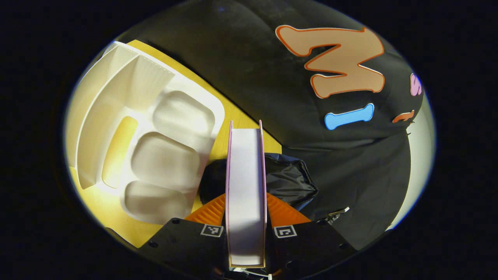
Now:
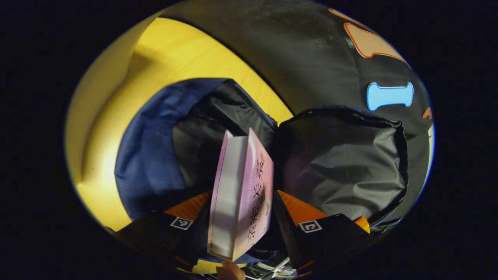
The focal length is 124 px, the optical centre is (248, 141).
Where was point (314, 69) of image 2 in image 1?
[282, 111]
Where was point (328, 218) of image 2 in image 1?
on the gripper
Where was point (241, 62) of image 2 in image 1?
[230, 109]
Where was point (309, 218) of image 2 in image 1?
on the gripper
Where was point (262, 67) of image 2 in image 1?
[245, 111]
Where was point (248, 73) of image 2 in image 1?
[235, 117]
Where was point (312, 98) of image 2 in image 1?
[283, 128]
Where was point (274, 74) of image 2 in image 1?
[253, 115]
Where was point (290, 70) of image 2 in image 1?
[265, 113]
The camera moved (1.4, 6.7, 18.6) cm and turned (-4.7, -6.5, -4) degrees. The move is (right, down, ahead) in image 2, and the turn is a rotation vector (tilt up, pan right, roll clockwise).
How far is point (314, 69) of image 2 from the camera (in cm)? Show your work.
Match in image 1: (282, 111)
Lens distortion: too large to triangulate
Estimated depth ~ 25.6 cm
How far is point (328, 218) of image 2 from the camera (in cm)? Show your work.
Match in image 1: it moves with the camera, so can't triangulate
Estimated depth ~ 6.0 cm
